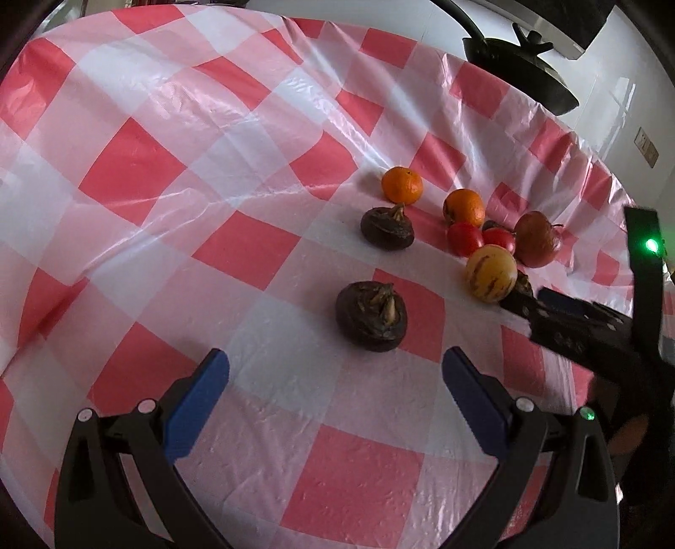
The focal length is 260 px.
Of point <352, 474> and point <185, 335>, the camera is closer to point <352, 474>.
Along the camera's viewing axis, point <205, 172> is 15cm out.
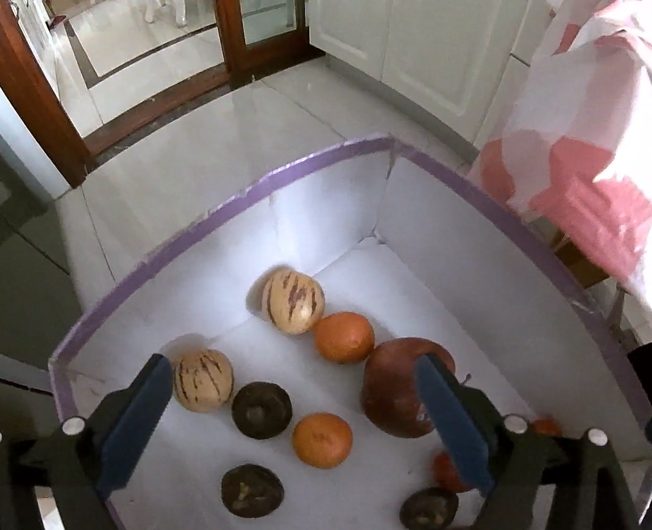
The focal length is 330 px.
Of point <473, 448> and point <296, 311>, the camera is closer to point <473, 448>.
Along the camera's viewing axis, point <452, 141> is 92cm out.
